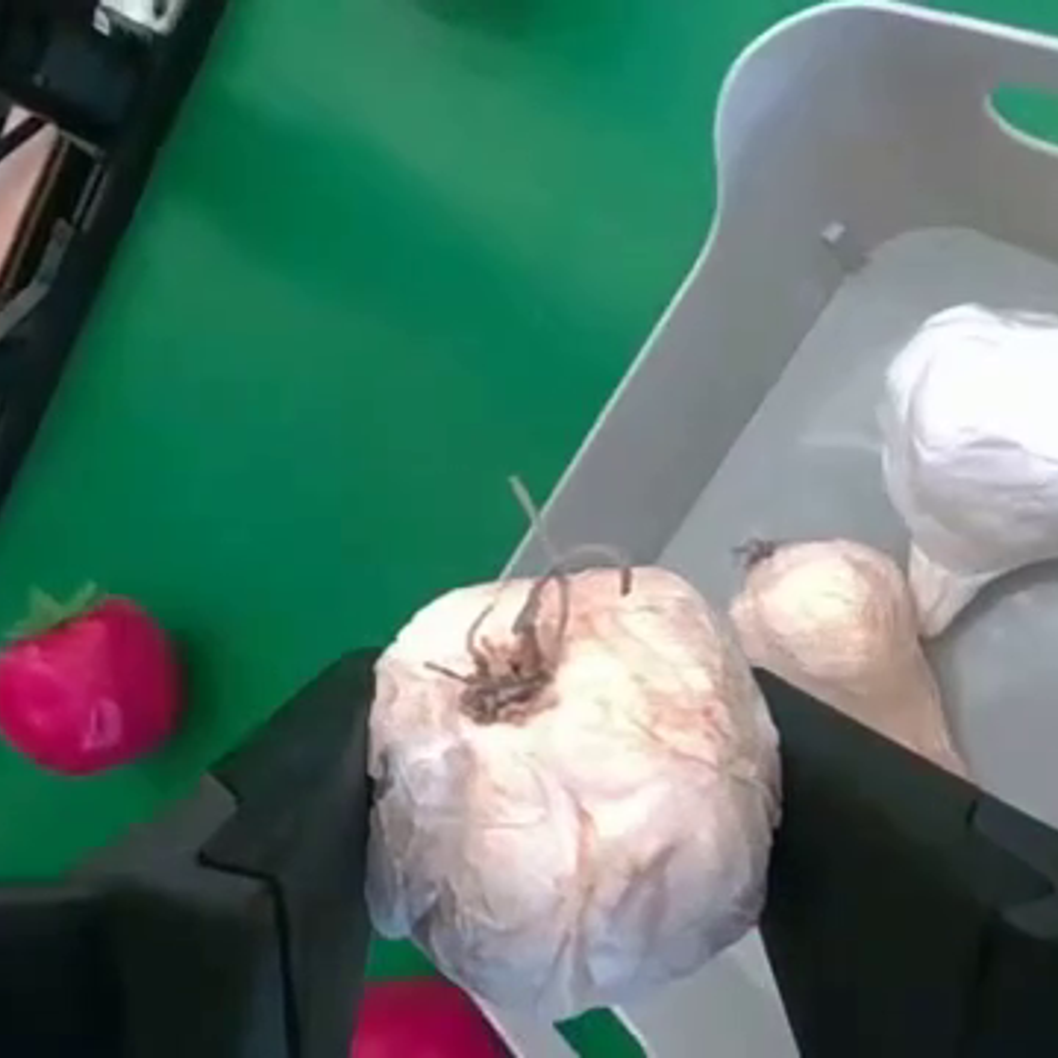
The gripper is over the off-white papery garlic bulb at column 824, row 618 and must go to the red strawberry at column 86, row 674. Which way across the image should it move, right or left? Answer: left
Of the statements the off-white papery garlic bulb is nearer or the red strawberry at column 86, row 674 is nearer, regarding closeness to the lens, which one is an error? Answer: the red strawberry is nearer
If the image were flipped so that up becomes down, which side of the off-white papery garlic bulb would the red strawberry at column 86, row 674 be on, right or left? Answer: left
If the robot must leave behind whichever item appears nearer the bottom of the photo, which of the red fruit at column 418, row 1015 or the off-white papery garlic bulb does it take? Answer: the off-white papery garlic bulb
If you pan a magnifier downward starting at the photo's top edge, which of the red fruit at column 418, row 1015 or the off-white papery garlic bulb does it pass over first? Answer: the off-white papery garlic bulb
